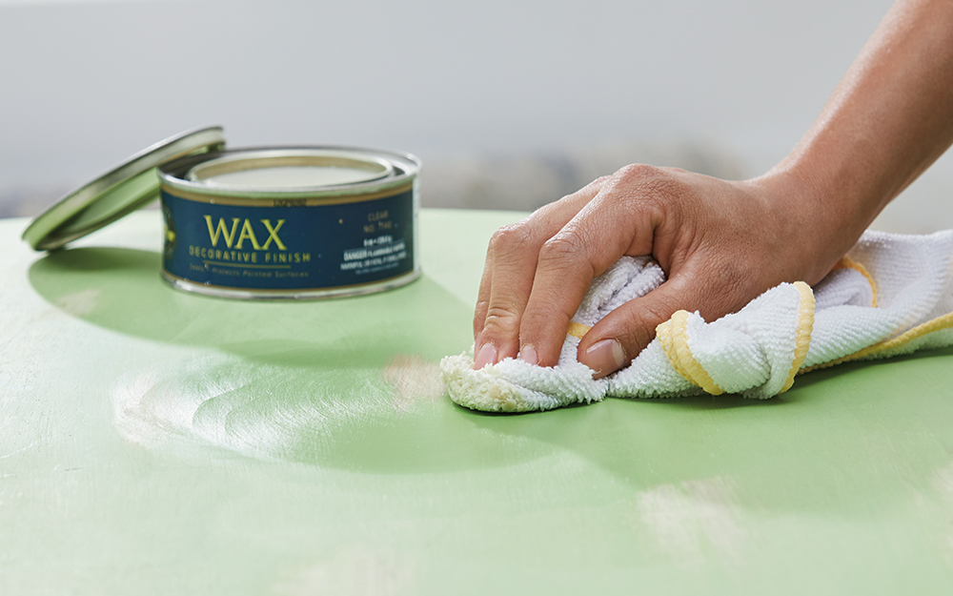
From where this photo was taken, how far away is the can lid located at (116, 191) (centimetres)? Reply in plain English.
In this image, the depth of the can lid located at (116, 191) is roughly 54 cm.
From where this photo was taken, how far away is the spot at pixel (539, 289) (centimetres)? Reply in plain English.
In this image, the depth of the spot at pixel (539, 289) is roughly 39 cm.
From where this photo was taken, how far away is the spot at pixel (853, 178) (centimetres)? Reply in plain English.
In this image, the depth of the spot at pixel (853, 178) is roughly 42 cm.
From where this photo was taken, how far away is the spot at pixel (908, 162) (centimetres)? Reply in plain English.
In this image, the depth of the spot at pixel (908, 162) is roughly 43 cm.
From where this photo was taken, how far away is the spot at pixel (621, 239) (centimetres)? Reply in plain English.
In this image, the depth of the spot at pixel (621, 239) is roughly 40 cm.
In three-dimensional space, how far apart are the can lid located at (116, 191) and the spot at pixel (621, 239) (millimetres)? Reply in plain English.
The Euclidean distance from the can lid located at (116, 191) to the spot at pixel (621, 239) measures 239 mm.
